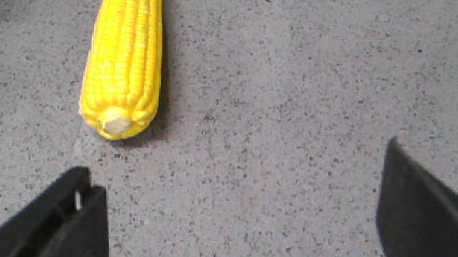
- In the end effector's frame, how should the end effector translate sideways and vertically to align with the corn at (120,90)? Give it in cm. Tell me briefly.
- Move 6.8 cm to the left and 5.8 cm down.
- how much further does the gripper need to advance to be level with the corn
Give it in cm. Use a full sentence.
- Along where the gripper points, the separation between its tips and the corn is 18.8 cm.
